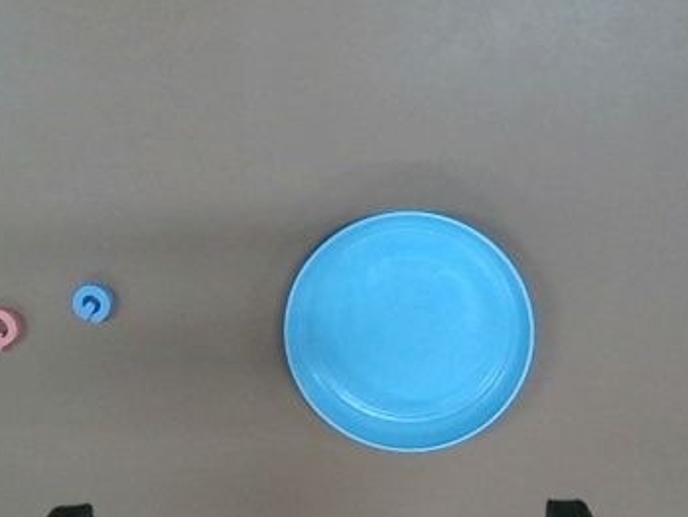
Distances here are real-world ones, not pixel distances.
line length the spot at (107, 431) to the spot at (430, 508):
28.8 centimetres
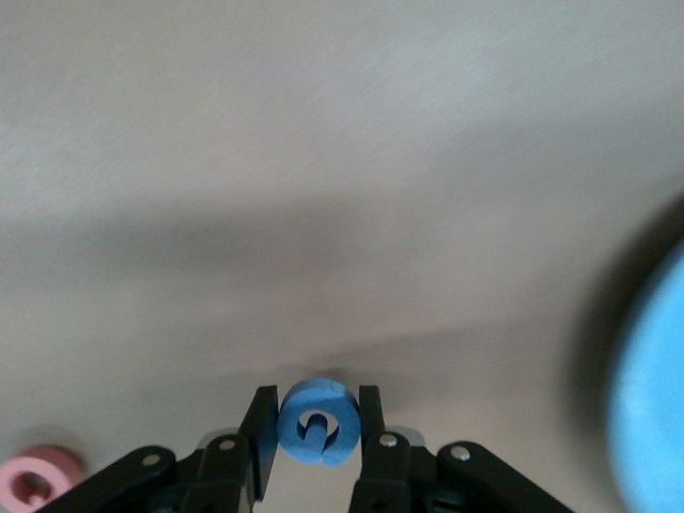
line length the spot at (526, 37) to the spot at (538, 293):
10.1 centimetres
